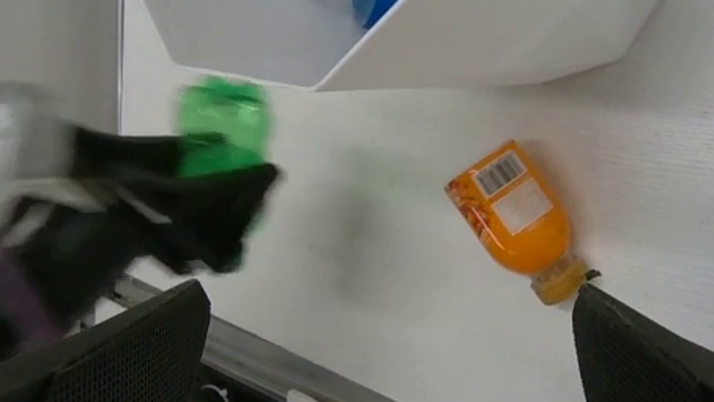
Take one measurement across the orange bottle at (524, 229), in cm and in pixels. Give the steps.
Real size ≈ 6.0 cm
Endpoints: (491, 253), (560, 204)
Size in the image = sqrt((560 - 491)^2 + (253 - 204)^2) = 85 px
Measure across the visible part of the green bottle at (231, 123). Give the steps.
Real size ≈ 6.0 cm
Endpoints: (179, 129), (270, 119)
Size in the image = sqrt((270 - 179)^2 + (129 - 119)^2) = 92 px
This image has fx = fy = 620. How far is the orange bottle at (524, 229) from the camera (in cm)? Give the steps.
Distance = focal length * real size / size in the image = 620 * 6.0 / 85 = 43.8 cm
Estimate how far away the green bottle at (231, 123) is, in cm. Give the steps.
Distance = focal length * real size / size in the image = 620 * 6.0 / 92 = 40.4 cm
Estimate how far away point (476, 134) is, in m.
0.51
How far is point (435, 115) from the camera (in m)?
0.53
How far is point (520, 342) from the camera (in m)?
0.50
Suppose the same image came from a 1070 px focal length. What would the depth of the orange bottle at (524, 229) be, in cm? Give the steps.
Distance = focal length * real size / size in the image = 1070 * 6.0 / 85 = 75.5 cm
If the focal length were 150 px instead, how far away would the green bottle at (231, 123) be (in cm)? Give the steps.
Distance = focal length * real size / size in the image = 150 * 6.0 / 92 = 9.8 cm
